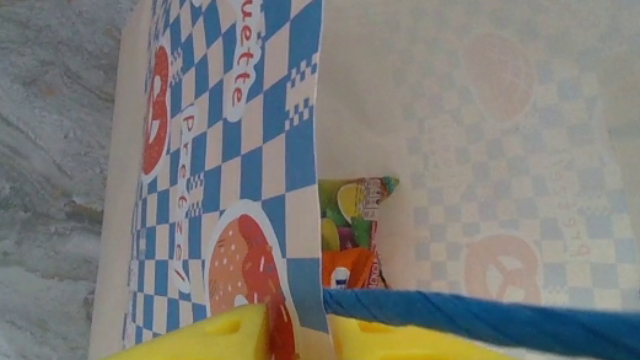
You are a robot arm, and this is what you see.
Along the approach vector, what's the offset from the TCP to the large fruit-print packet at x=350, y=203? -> 0.200 m
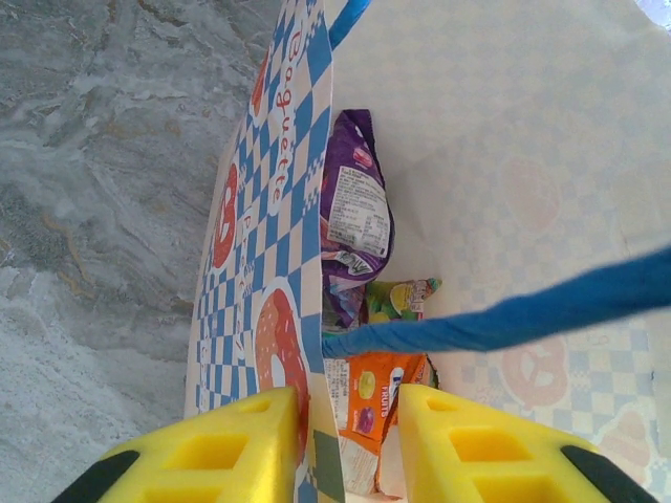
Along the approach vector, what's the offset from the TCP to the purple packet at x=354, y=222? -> 0.214 m
